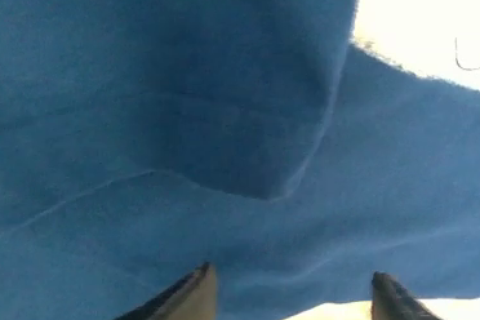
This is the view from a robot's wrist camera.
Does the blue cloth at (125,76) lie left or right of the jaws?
left

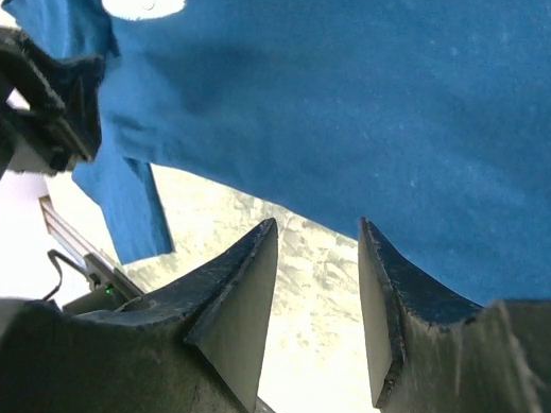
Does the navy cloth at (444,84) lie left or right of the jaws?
right

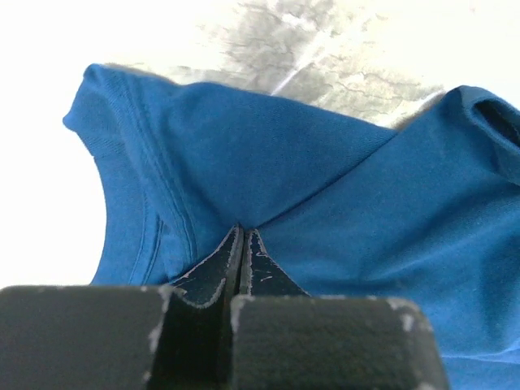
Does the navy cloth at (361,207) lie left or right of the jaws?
right

